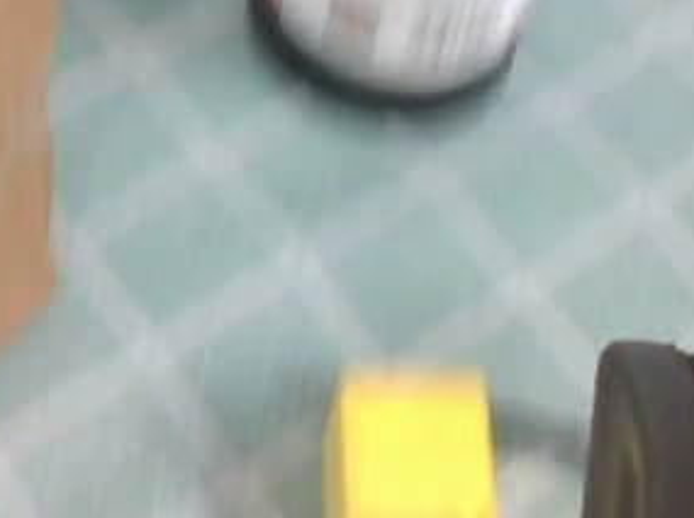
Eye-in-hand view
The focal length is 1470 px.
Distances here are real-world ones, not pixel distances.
[INFO] the spot at pixel (656, 288)–the spot at pixel (154, 6) distance: 19 centimetres
[INFO] the spot at pixel (385, 319) depth (from camera): 46 centimetres
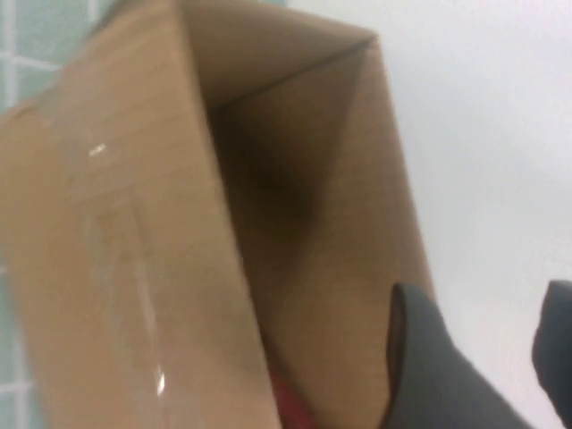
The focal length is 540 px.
[INFO] the spot at pixel (16, 354)–the spot at pixel (457, 370) distance: 29 centimetres
[INFO] the spot at pixel (441, 381) depth (from camera): 8 centimetres
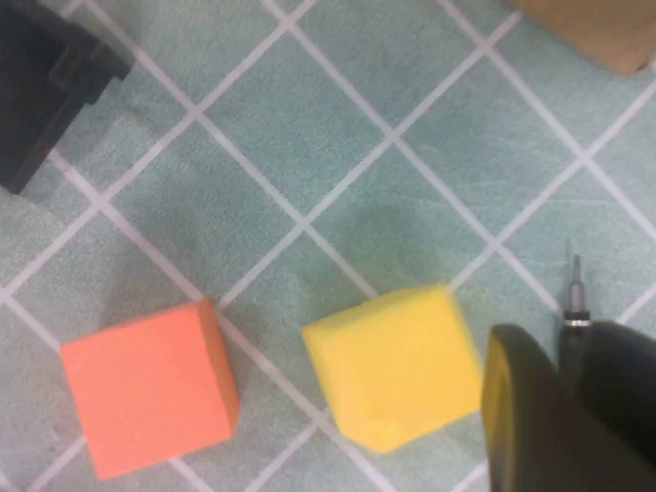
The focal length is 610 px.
[INFO] the spot at pixel (26, 103)–the spot at pixel (117, 75) distance: 3 centimetres
[INFO] the spot at pixel (482, 183) depth (from camera): 25 centimetres
